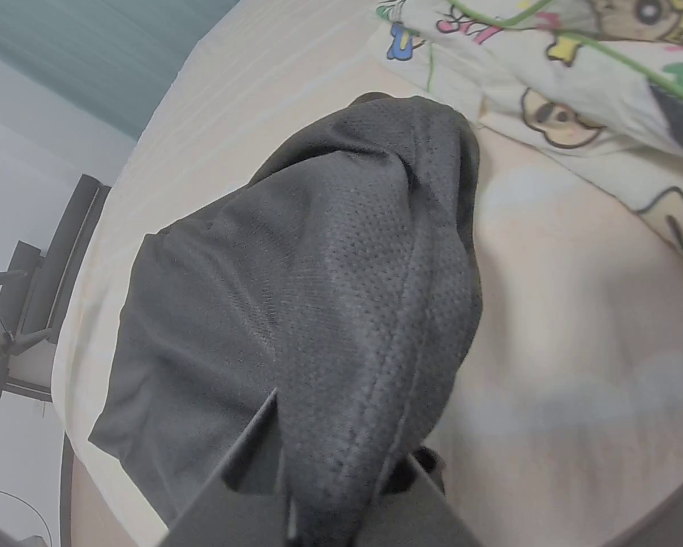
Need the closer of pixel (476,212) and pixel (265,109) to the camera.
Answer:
Between pixel (476,212) and pixel (265,109), the one more in the foreground is pixel (476,212).
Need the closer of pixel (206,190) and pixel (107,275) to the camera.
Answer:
Between pixel (206,190) and pixel (107,275), the one more in the foreground is pixel (206,190).
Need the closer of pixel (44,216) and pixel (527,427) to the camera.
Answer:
Between pixel (44,216) and pixel (527,427), the one more in the foreground is pixel (527,427).
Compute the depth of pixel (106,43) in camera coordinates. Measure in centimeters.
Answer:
In camera coordinates, pixel (106,43) has a depth of 105.6 centimeters.
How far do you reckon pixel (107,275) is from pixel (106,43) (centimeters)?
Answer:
From pixel (107,275) to pixel (106,43) it is 177.7 centimeters.
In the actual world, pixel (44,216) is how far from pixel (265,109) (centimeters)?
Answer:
The straight-line distance between pixel (44,216) and pixel (265,109) is 228.9 centimeters.
